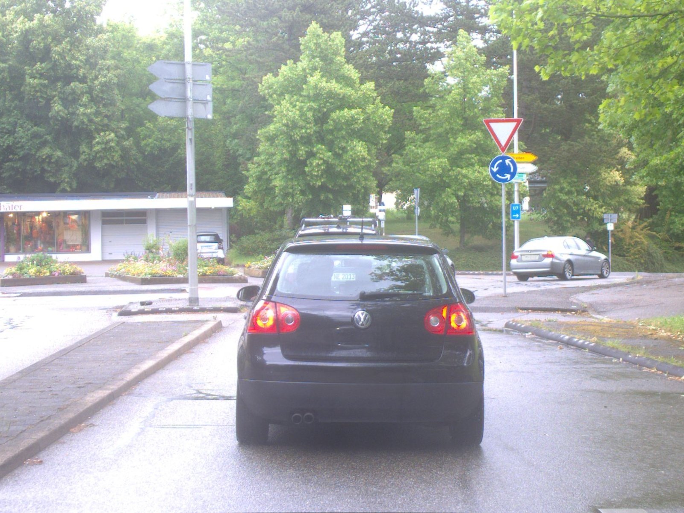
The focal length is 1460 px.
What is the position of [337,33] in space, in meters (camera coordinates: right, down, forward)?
(-0.18, -10.07, 66.41)

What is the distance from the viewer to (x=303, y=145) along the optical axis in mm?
64442

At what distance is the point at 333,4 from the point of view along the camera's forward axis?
73377 mm

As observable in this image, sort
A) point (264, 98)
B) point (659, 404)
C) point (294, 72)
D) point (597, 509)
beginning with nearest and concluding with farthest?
point (597, 509) → point (659, 404) → point (294, 72) → point (264, 98)

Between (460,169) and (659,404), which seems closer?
(659,404)

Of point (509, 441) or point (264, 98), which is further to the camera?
point (264, 98)

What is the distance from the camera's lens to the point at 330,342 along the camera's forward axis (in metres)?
9.55

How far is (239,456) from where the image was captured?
9875 millimetres

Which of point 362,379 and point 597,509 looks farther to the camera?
point 362,379

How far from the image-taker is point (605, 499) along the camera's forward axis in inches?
330

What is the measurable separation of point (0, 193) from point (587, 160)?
1243 inches

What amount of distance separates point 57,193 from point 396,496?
7305 centimetres

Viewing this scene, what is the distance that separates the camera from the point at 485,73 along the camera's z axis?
70.8m

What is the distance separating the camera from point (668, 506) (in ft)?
27.5

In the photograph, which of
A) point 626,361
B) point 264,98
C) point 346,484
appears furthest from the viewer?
point 264,98

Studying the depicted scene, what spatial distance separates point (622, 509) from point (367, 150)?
185 feet

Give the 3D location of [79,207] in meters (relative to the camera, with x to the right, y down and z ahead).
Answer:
(-12.93, -2.38, 72.24)

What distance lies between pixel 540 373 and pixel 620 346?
2710 mm

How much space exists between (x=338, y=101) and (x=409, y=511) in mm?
57713

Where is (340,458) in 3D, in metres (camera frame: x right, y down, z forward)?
(-0.01, 1.33, 9.69)

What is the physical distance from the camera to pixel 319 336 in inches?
378

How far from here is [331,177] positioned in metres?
64.2

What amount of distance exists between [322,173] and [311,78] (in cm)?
494
